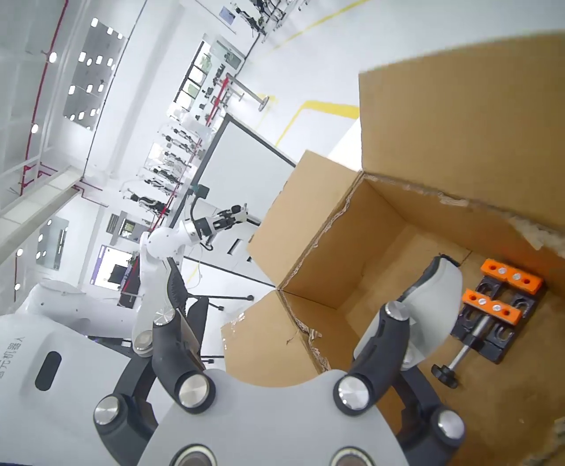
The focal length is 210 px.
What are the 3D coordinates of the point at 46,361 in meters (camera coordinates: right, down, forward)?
(-0.361, 0.192, 0.318)

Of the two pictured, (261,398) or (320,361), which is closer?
(261,398)

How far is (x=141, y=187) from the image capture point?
477.2 centimetres

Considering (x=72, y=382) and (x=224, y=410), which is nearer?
(x=224, y=410)

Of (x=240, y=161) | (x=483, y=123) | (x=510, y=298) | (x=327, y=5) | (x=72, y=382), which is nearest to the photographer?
(x=483, y=123)

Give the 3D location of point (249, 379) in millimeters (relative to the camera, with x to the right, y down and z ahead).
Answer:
(-36, 179, 272)

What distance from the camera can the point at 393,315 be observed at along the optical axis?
77 millimetres

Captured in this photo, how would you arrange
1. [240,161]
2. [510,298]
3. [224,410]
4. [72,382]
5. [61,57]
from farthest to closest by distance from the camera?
[61,57] > [240,161] > [72,382] > [510,298] > [224,410]

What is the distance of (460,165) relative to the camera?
0.193 meters

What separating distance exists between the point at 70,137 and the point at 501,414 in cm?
655.7

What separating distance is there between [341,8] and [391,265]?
3.494 m

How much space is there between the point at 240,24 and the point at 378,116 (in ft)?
19.431

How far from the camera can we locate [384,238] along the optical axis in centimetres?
38.9

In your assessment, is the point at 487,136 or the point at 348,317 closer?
the point at 487,136

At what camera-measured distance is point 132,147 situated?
4667mm

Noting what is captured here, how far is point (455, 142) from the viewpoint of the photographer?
7.28 inches

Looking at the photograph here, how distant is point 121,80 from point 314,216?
19.017 ft

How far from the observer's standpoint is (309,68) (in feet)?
8.196

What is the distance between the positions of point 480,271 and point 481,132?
21.0 centimetres

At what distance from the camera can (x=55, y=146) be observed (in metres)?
4.274

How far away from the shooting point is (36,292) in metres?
0.457

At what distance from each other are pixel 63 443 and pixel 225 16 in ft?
20.316

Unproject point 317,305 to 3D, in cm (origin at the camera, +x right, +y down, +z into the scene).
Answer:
(6.8, 12.4, 38.7)
